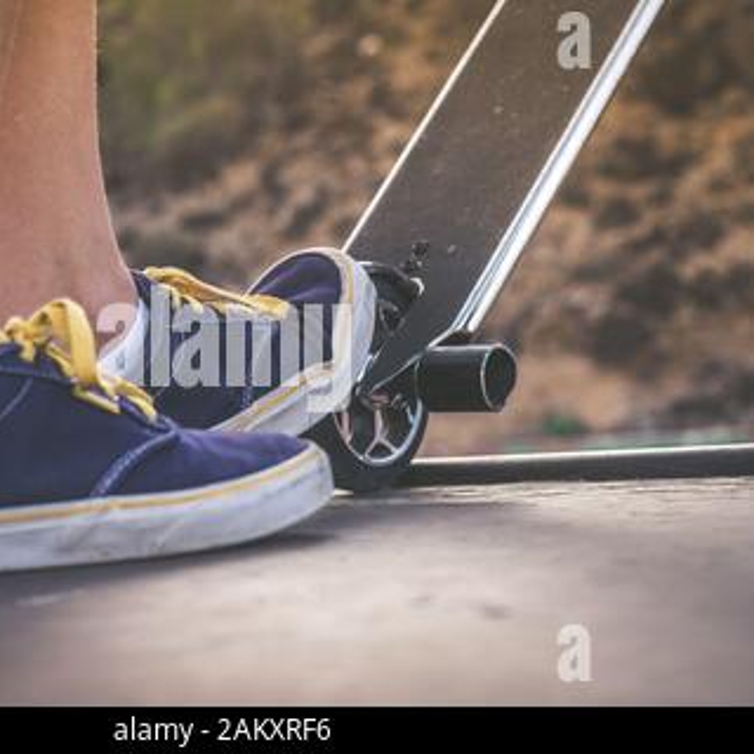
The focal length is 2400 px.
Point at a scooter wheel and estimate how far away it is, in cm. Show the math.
Location: (371, 441)
Opposite edges: (331, 460), (427, 418)
Apparent size = √((427 - 331)² + (460 - 418)²) = 105 px
Actual size ≈ 6.3 cm
Distance = focal length × actual size / apparent size = 2400 × 6.3 / 105 = 144.0 cm
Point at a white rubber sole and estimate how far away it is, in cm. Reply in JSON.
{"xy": [36, 531], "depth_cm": 112.2}
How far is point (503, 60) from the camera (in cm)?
159.6
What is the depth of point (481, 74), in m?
1.601
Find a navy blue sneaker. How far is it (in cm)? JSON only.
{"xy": [8, 472], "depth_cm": 111.8}
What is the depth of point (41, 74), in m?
1.317
